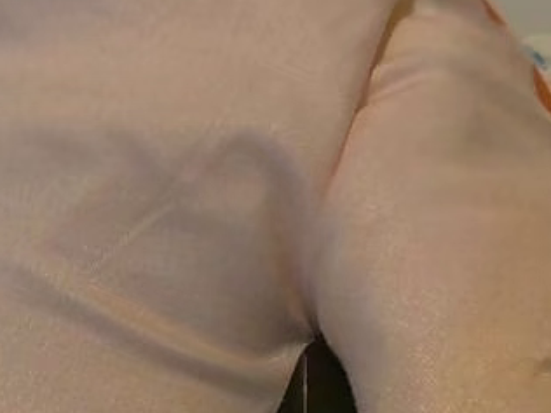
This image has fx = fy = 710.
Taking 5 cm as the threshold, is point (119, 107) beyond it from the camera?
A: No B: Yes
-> B: Yes
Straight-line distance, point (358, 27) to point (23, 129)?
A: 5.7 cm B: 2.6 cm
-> A: 5.7 cm
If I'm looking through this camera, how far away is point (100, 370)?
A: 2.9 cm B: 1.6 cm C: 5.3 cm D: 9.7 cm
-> D: 9.7 cm
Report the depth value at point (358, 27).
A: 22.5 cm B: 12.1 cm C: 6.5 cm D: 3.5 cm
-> B: 12.1 cm
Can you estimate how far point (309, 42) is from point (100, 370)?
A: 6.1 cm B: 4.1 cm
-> A: 6.1 cm
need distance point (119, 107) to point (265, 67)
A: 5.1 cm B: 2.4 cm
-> B: 2.4 cm
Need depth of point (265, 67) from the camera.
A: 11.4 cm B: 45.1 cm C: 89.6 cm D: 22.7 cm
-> A: 11.4 cm
